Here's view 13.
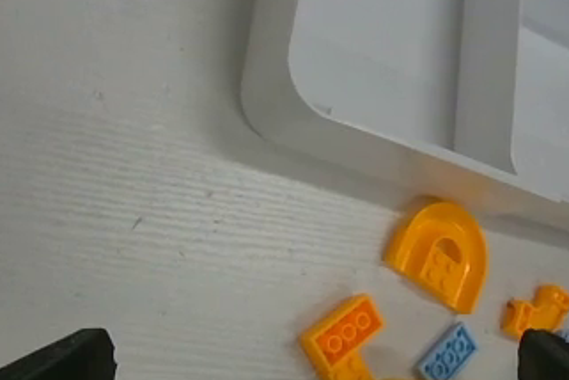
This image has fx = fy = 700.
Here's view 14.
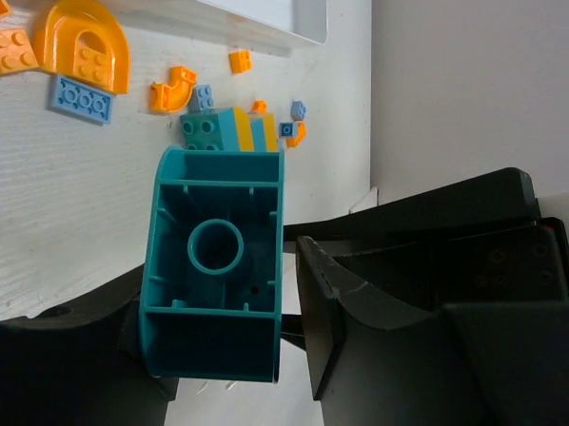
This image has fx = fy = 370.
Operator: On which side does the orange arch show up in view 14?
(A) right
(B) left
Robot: (B) left
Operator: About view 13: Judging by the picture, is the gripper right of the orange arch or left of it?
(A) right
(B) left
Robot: (B) left
